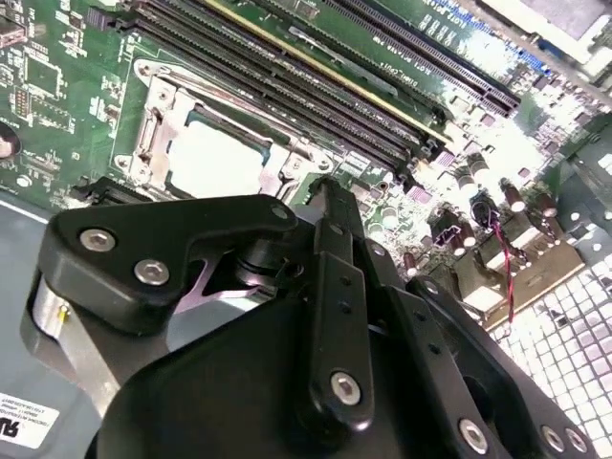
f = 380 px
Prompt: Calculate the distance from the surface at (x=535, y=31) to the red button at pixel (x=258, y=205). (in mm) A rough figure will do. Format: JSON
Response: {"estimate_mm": null}

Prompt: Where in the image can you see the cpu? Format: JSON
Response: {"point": [215, 159]}

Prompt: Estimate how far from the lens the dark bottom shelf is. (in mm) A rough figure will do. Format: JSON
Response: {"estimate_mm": null}

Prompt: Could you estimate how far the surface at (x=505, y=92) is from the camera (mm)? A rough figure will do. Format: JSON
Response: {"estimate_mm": 152}

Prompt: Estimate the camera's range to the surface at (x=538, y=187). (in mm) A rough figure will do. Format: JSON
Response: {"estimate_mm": 185}

